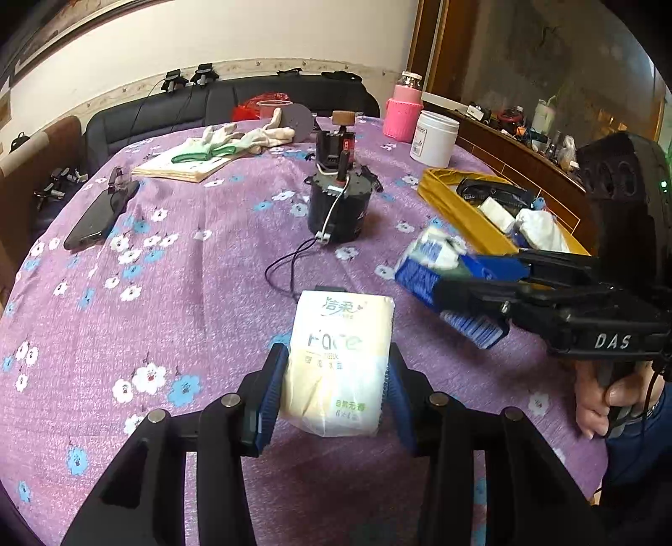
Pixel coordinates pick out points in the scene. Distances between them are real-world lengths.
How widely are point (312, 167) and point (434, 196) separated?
178mm

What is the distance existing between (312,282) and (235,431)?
0.151 meters

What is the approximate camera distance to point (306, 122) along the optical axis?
42.9 cm

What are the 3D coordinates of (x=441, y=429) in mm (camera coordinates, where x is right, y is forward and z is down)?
(32, 63, 44)

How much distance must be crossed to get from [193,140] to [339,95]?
1.310 m

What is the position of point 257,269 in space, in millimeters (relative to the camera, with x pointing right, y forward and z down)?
(-65, 211, -11)

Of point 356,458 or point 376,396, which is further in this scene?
point 356,458

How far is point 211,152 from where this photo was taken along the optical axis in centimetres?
36.8

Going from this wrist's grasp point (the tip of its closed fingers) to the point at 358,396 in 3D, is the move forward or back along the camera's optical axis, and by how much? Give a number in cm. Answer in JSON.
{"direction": "back", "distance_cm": 3.3}

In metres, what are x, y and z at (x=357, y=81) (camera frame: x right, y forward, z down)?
(0.150, 1.311, -1.319)

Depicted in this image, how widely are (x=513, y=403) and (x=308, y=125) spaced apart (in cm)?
52.4

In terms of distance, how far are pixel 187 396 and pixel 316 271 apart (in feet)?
0.461

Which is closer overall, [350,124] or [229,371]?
[229,371]

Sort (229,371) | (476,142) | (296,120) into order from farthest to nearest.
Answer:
1. (476,142)
2. (296,120)
3. (229,371)

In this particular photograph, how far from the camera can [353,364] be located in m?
0.105

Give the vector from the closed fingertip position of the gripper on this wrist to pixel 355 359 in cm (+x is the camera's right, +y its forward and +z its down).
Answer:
(0.9, -2.4, -0.2)

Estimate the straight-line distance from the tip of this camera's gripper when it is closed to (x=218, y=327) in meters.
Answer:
0.090

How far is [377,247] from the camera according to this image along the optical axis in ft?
0.826

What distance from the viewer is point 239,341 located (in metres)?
0.163

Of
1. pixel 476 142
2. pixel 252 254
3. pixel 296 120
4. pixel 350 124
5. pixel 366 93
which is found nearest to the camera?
pixel 252 254

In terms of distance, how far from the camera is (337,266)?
0.225 meters

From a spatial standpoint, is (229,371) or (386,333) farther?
(229,371)

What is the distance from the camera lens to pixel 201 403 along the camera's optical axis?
128 mm

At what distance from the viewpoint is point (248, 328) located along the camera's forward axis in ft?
0.563

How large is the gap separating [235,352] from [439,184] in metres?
0.304

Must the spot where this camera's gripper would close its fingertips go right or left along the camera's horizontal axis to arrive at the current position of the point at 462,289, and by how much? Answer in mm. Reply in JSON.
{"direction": "right", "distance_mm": 65}

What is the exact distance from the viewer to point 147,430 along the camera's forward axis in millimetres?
55
